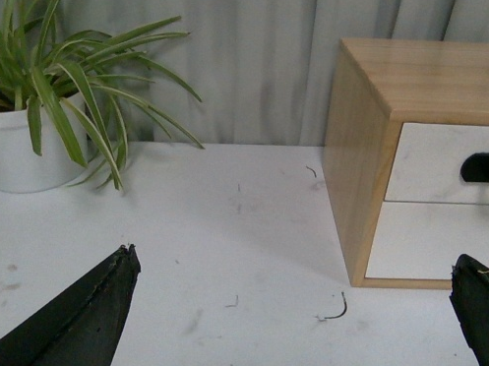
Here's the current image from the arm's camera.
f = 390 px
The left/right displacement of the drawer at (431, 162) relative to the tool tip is 0.15 meters to the right.
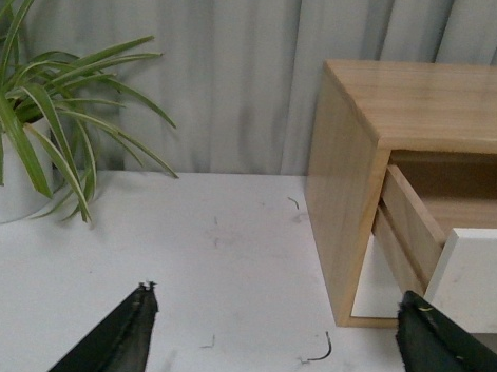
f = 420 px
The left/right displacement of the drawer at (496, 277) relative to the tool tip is 0.15 meters to the right.
